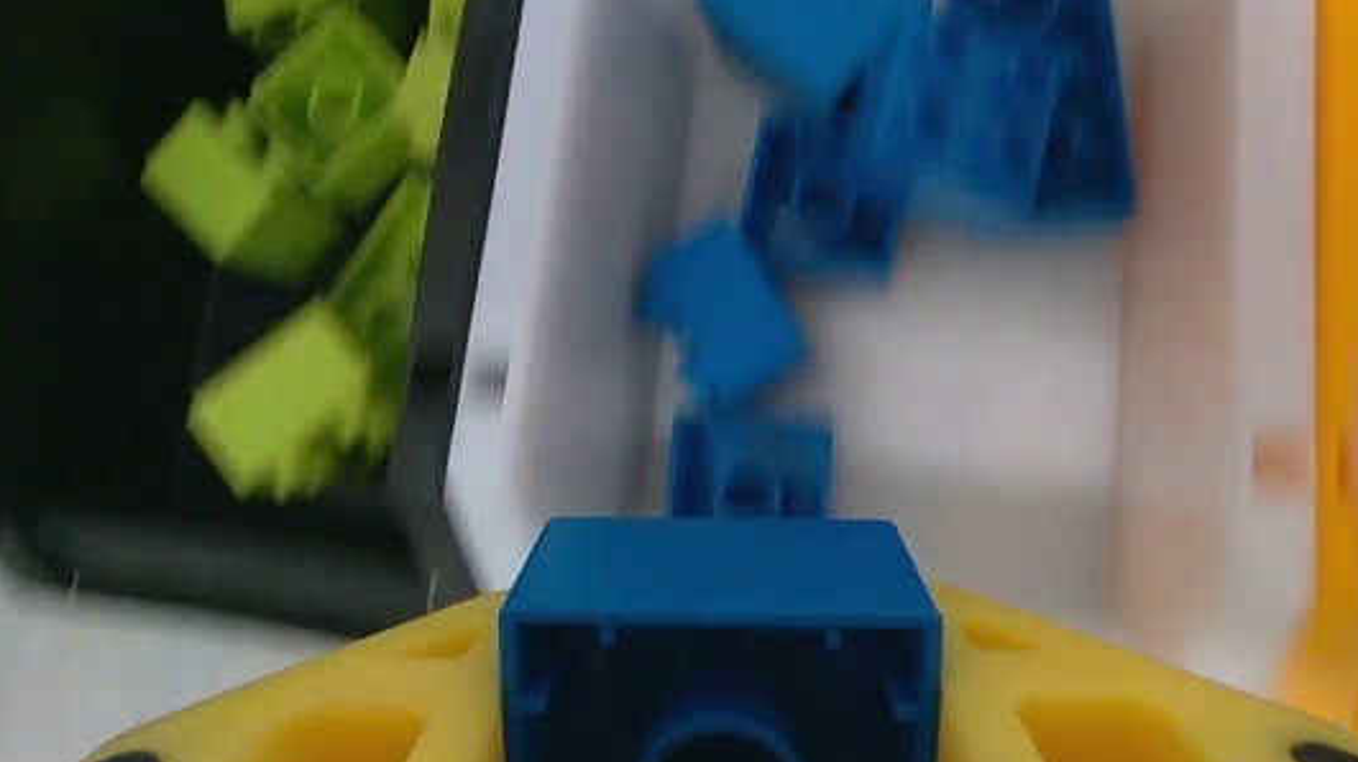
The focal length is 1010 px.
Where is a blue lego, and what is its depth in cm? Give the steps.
Location: (722, 684)
Edge pixels: (505, 696), (939, 696)
Apparent size = 939 − 505 = 434 px
Real size ≈ 3.0 cm
Distance from the camera = focal length × real size / apparent size = 1010 × 3.0 / 434 = 7.0 cm
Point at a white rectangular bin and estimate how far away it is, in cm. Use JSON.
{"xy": [1075, 412], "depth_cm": 20.9}
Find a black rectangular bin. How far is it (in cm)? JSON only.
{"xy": [62, 323], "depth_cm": 21.8}
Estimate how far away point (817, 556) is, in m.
0.081
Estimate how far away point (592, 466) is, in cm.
19.2
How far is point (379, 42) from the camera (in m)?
0.241
